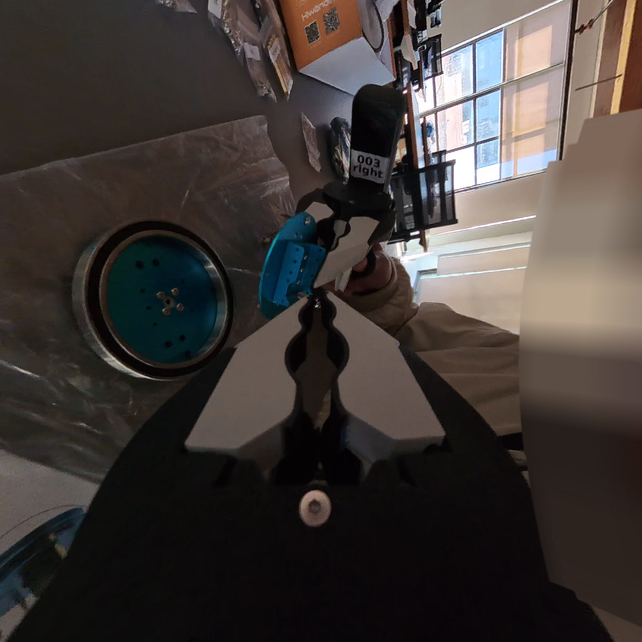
How far is pixel <149, 254> from me, looking through this camera?
15.8 cm
How far is pixel <239, 508> from me, looking through this camera?
5.0 cm
How far is pixel <478, 46> from me, looking through this camera?
452.0 cm
How far is pixel <238, 223> from me, looking through this camera?
23.6 cm
How far is pixel <197, 158> from me, looking through this camera?
20.0 cm
How far is pixel <201, 64> from me, looking through this camera?
20.7 cm
Is pixel <509, 163> more distant from the camera than 900 cm?
no
Between pixel <197, 158> and pixel <201, 64>, how far is it?
7.8 cm
